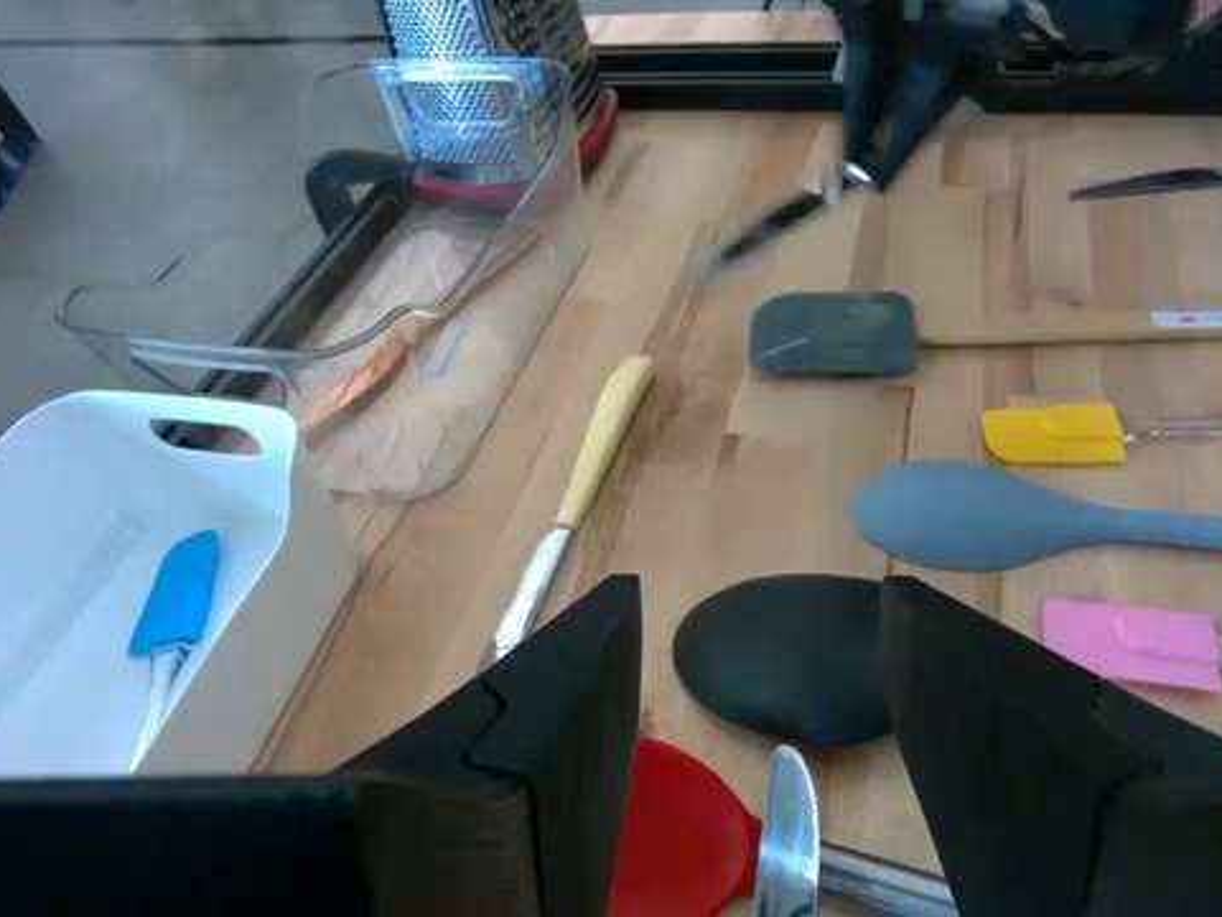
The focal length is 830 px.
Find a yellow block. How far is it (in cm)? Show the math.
Location: (1055, 436)
Opposite edges: (986, 434), (1123, 434)
Span in pixels = 1123 − 986 = 137 px
True span ≈ 5.9 cm
Distance = focal length × true span ÷ span in pixels = 830 × 5.9 ÷ 137 = 35.7 cm
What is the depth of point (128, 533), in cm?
39.0
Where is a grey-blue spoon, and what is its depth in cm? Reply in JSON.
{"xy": [1139, 520], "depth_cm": 33.8}
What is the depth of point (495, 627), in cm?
34.7
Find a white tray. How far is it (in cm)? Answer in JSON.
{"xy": [19, 587], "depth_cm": 35.0}
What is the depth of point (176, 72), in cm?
308.2
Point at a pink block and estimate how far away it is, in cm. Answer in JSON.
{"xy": [1131, 645], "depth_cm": 30.2}
